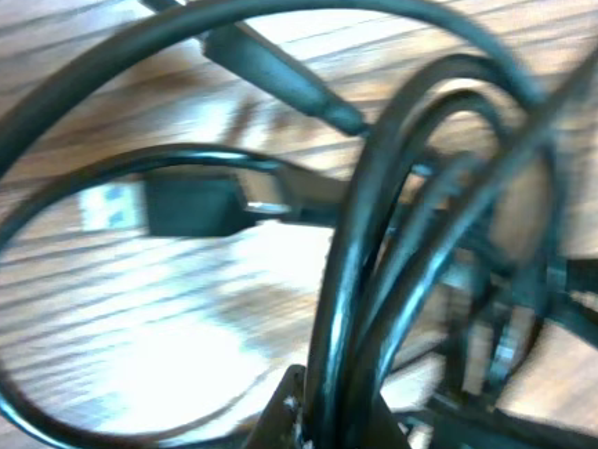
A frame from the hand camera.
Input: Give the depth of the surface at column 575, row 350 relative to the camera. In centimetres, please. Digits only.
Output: 20.5
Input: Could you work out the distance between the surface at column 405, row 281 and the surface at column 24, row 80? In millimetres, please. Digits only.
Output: 96
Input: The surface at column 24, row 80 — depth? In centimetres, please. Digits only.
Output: 10.7
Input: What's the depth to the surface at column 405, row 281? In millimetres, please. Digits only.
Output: 87
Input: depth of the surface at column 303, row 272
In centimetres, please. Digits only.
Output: 14.4
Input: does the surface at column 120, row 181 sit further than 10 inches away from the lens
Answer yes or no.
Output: no
